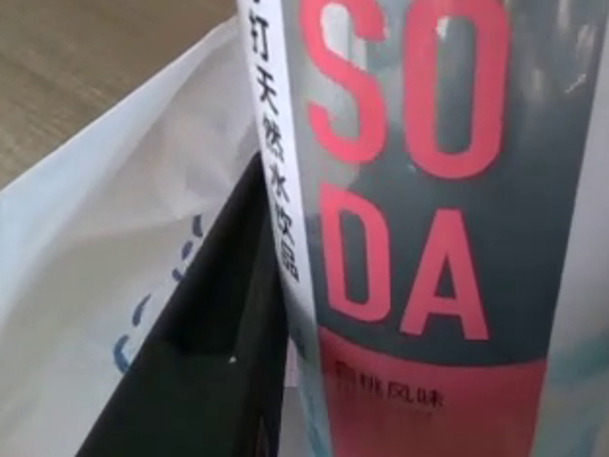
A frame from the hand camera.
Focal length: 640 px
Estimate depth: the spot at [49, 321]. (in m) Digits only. 0.195
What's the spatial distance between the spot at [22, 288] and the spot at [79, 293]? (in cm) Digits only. 1.6
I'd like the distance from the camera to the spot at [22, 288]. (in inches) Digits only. 7.9
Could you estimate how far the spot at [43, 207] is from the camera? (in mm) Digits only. 216
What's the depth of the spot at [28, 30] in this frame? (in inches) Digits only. 10.6
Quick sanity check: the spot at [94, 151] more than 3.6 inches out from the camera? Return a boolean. true
